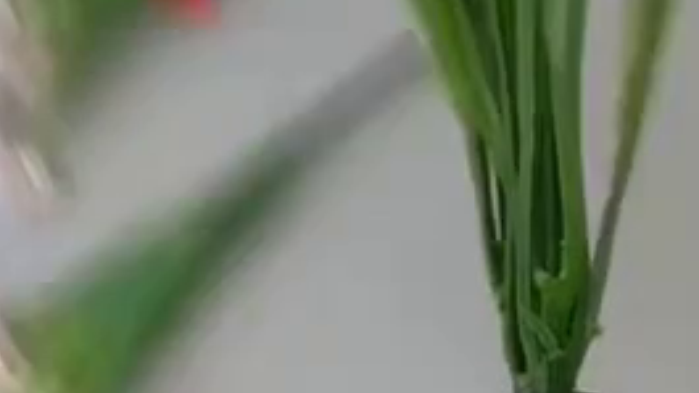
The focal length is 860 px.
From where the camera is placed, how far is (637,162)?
0.853 feet

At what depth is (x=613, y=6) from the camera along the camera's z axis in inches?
11.24

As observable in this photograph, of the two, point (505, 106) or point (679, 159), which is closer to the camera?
point (505, 106)

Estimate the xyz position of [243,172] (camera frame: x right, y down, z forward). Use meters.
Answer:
(-0.039, -0.008, 0.341)

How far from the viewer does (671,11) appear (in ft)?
0.90

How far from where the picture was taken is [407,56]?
32.1 cm

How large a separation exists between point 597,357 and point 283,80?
17.0 centimetres

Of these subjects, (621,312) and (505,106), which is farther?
(621,312)

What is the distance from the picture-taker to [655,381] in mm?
231

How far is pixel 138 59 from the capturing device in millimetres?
397

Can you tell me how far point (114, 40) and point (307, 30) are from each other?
0.10 meters

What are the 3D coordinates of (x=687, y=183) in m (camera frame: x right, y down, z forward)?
(0.102, -0.005, 0.249)

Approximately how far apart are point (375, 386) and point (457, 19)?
0.19 meters

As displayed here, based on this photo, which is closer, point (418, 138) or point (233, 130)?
point (418, 138)

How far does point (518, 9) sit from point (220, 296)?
235 millimetres

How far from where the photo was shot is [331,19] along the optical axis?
348 mm

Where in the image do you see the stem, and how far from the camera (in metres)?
(534, 214), 0.109 metres

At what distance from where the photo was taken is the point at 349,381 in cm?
28.3
